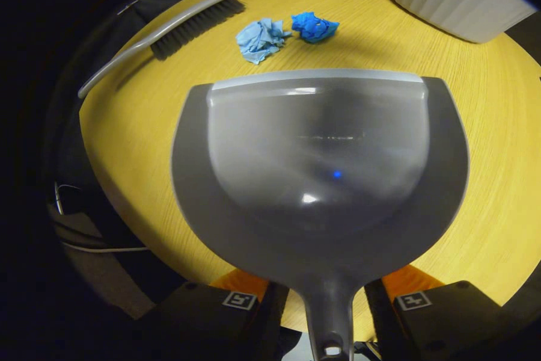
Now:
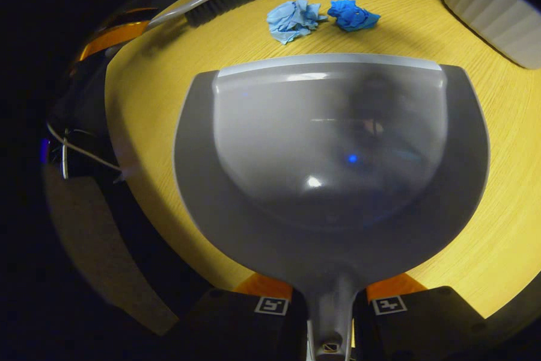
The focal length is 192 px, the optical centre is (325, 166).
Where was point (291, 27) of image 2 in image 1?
[261, 46]
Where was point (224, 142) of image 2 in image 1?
[221, 164]
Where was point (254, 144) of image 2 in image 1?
[252, 161]
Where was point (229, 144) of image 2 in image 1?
[226, 165]
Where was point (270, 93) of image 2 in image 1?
[256, 110]
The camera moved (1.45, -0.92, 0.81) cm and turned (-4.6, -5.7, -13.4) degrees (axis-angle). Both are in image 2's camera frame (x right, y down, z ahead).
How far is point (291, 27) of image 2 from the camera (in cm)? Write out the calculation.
In image 1: (261, 46)
Lens distortion: too large to triangulate
Depth ≈ 11.6 cm
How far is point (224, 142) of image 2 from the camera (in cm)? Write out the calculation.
In image 1: (221, 164)
Lens distortion: too large to triangulate
Depth ≈ 13.7 cm
